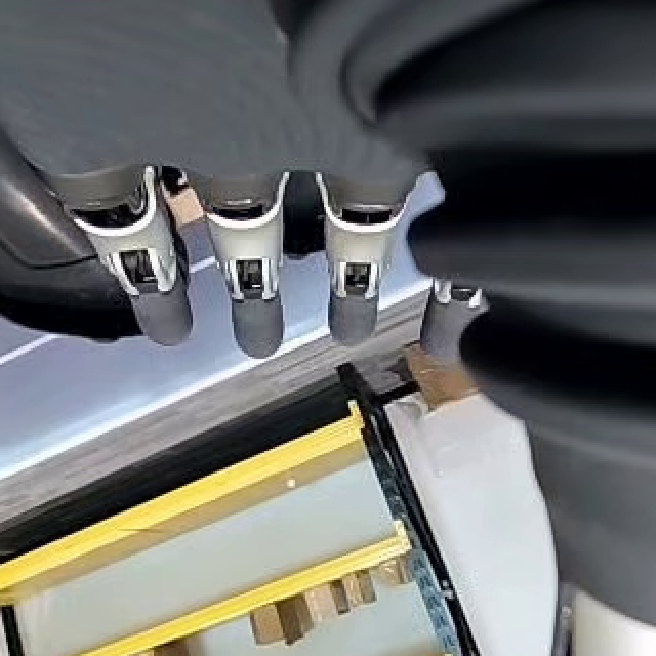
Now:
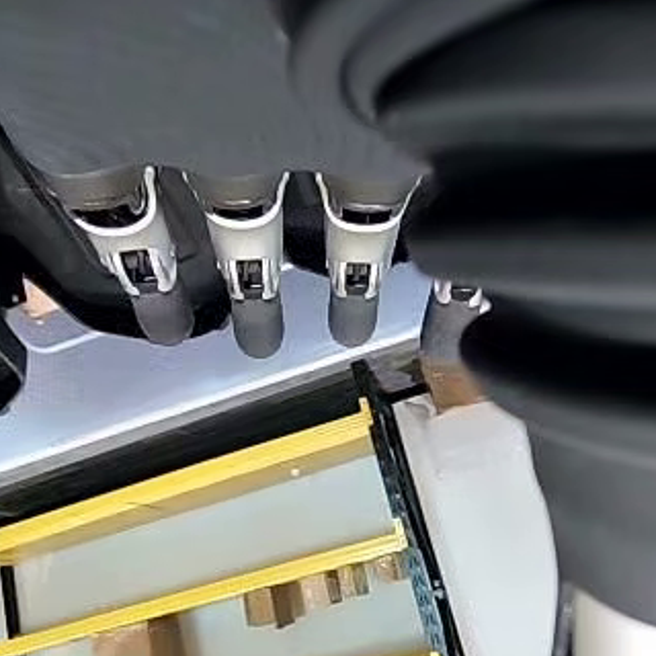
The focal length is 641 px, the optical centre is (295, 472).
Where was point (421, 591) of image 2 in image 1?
[429, 593]
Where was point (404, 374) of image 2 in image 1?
[392, 373]
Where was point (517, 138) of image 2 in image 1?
on the gripper
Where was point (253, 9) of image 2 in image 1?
on the gripper
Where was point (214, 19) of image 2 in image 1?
on the gripper
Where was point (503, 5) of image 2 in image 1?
on the gripper
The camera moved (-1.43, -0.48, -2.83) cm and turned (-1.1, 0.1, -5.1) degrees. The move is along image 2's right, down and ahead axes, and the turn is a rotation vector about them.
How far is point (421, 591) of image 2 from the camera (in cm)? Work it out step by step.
Match in image 1: (429, 593)
Lens distortion: small
Corrected for the turn = (429, 593) rotated by (1.1, -0.1, 5.1) degrees = (417, 592)
Parallax in x = 417 - 421 = -4 px, too small to triangulate
Depth by eye ≈ 143.0 cm
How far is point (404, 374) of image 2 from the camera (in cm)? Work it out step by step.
Match in image 1: (392, 373)
Lens distortion: small
Corrected for the turn = (392, 373) rotated by (1.1, -0.1, 5.1) degrees = (400, 369)
Parallax in y = 369 - 374 = -5 px, too small to triangulate
Depth by eye ≈ 182.0 cm
